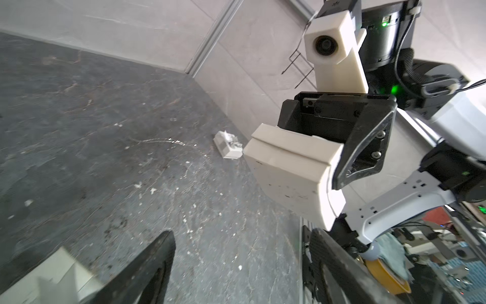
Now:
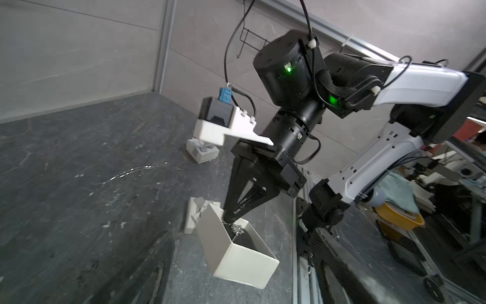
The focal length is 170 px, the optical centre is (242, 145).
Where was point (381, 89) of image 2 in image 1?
moved
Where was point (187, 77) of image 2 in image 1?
[225, 74]
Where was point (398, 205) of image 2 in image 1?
[389, 266]
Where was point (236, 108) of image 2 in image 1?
moved
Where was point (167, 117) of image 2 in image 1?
[198, 103]
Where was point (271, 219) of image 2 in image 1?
[281, 238]
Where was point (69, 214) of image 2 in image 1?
[104, 160]
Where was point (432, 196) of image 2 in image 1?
[411, 268]
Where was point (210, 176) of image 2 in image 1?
[232, 174]
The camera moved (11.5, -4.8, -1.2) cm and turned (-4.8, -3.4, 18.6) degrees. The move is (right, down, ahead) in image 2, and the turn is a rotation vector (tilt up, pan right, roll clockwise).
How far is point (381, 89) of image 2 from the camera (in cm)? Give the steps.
In image 1: it moved, so can't triangulate
Depth by eye: about 24.3 cm
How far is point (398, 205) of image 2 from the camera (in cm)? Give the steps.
In image 1: (389, 266)
Lens distortion: small, but non-square pixels can throw off triangulation
Depth by eye: about 70.4 cm
